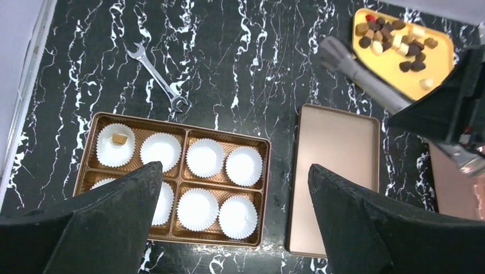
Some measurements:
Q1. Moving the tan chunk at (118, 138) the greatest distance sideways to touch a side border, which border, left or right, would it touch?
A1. Right

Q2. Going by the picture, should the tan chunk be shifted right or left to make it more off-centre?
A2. Left

